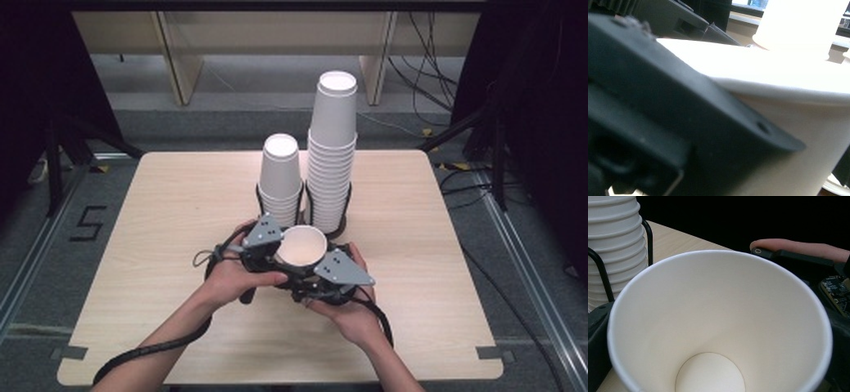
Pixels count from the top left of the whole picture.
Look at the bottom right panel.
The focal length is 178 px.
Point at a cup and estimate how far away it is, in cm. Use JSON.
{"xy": [716, 331], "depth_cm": 13.4}
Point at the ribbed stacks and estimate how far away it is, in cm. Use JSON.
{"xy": [598, 245], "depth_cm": 16.4}
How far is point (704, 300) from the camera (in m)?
0.11
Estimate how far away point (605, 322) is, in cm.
7.2
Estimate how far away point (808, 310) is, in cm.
7.3
